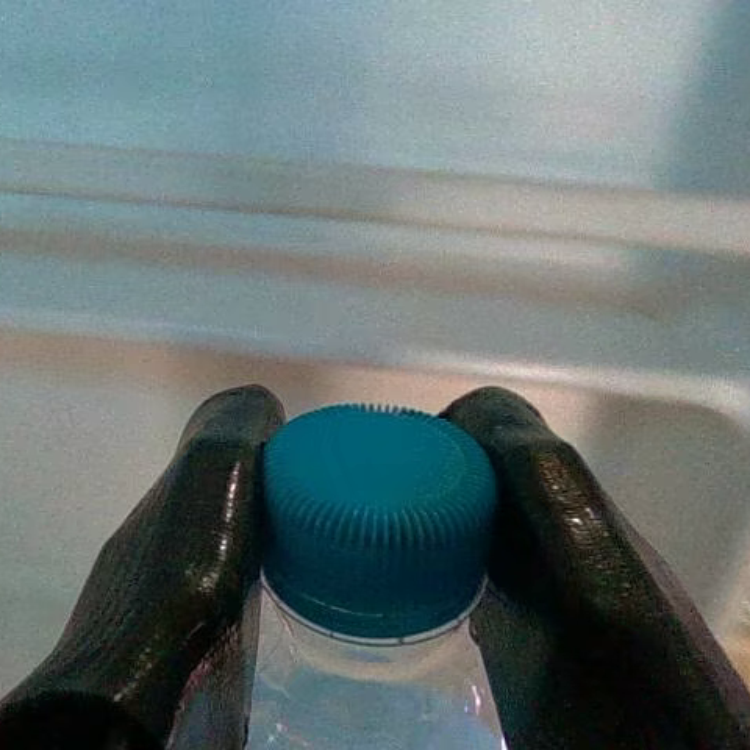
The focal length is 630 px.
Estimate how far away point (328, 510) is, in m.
0.07
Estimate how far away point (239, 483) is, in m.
0.07
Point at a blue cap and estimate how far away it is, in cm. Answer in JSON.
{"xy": [378, 491], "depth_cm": 7.0}
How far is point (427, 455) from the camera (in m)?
0.08
